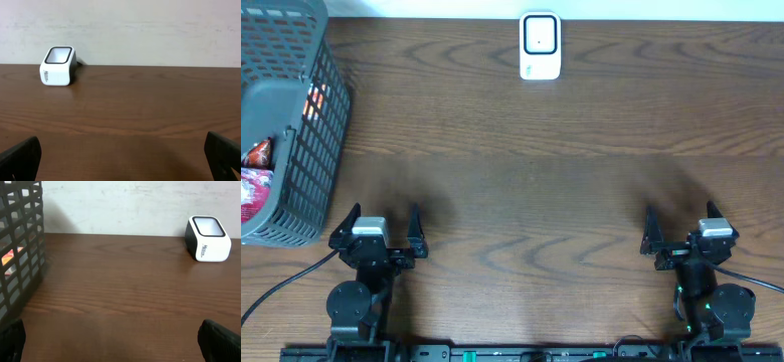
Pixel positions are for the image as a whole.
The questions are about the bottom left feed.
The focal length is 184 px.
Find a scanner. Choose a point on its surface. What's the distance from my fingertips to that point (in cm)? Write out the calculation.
Where the fingertips would meet: pixel (109, 329), depth ~ 9.5 cm
Scanner: pixel (208, 239), depth ~ 45.3 cm
Ahead = object depth - fingertip depth = 45.3 - 9.5 = 35.8 cm
Right of the fingertips ~ 24.4 cm
Down from the fingertips ~ -9.7 cm
Total distance = sqrt(ahead**2 + right**2 + down**2) = sqrt(35.8**2 + 24.4**2 + (-9.7)**2) = 44.4 cm
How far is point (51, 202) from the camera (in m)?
0.569
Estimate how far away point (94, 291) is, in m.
0.373
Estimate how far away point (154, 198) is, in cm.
55.7
